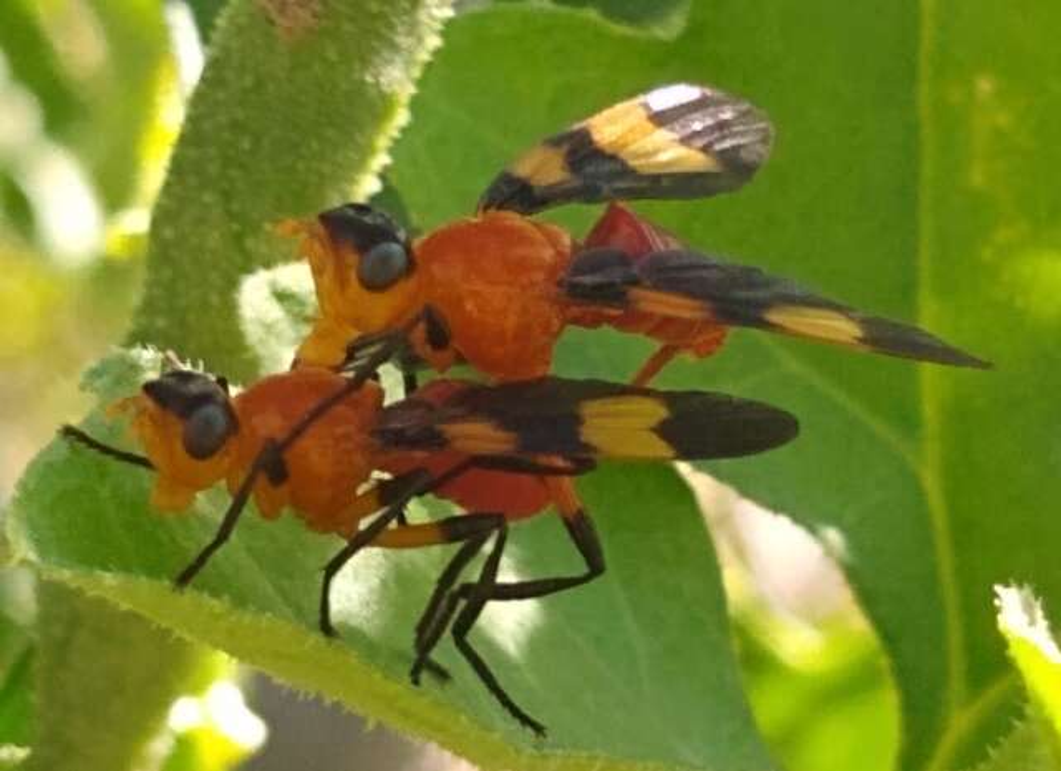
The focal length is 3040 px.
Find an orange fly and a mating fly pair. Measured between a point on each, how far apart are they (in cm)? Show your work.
Orange fly: at (421, 453), depth: about 5.7 cm
Mating fly pair: at (513, 344), depth: about 5.9 cm
Offset in the image plane: about 0.3 cm
Depth offset = 5.9 - 5.7 = 0.2 cm
Straight-line distance = sqrt(offset in the image plane^2 + depth offset^2) = sqrt(0.3^2 + 0.2^2) = 0.4 cm
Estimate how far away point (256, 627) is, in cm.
4.8
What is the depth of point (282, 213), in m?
0.058
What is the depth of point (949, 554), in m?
0.068
